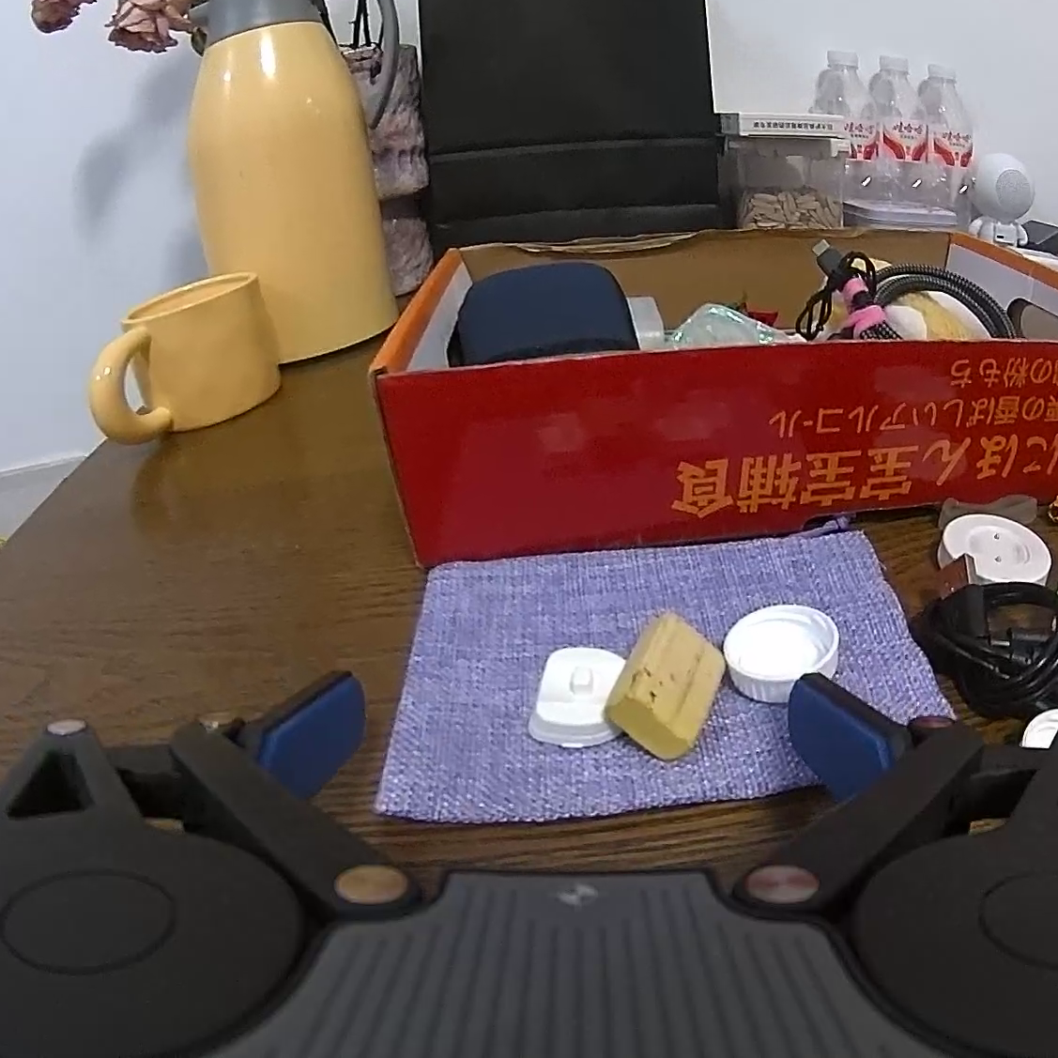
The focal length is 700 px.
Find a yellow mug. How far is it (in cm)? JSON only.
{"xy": [189, 359], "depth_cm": 35.2}
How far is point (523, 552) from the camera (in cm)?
22.7
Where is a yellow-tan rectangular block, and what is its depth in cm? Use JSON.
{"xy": [667, 682], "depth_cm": 15.7}
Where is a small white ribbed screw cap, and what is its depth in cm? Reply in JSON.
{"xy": [780, 650], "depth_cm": 17.1}
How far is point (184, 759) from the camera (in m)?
0.078
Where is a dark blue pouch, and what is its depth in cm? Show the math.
Location: (545, 312)
Opposite edges: (457, 320), (627, 302)
Apparent size = √((627 - 457)² + (320 - 302)²) = 171 px
Physical size ≈ 7.2 cm
Depth = focal length · physical size / apparent size = 700 · 7.2 / 171 = 29.5 cm
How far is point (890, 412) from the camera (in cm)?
20.6
